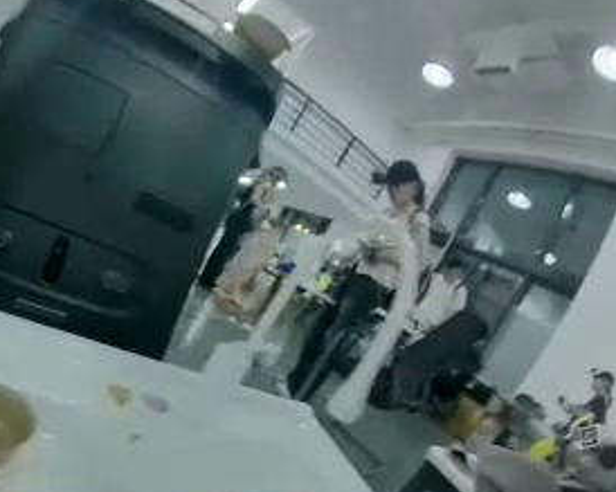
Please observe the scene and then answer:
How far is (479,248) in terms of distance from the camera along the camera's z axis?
551.2 centimetres

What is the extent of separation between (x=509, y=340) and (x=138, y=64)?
17.041 feet

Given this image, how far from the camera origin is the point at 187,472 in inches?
13.65

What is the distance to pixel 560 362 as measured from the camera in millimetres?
3544

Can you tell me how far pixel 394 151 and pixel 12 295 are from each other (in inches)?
276.40

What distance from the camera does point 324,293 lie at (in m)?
2.01

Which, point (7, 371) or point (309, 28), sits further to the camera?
point (309, 28)

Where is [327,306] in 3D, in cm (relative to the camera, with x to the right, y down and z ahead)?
(11.7, 35.0, 200.4)

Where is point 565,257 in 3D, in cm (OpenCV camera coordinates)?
(356.1, -2.8, 438.6)

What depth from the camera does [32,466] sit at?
22.4cm

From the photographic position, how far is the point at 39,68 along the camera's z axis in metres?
0.46

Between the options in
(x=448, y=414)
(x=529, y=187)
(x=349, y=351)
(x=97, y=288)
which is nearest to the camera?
(x=97, y=288)

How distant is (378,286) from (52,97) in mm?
1748

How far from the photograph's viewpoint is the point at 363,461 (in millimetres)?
1769

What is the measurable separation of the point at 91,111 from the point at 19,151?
137 mm

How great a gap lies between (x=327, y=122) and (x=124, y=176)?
241.28 inches

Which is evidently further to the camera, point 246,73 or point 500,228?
point 500,228

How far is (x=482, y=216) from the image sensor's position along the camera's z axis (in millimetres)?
5738

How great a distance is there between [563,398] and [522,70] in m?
4.05

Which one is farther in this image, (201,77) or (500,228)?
(500,228)

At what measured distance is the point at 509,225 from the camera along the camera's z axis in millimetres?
5273

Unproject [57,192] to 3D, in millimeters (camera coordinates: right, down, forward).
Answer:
(-413, -114, 501)

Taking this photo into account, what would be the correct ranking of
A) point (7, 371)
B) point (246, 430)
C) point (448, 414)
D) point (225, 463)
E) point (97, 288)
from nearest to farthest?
point (7, 371) < point (225, 463) < point (246, 430) < point (97, 288) < point (448, 414)
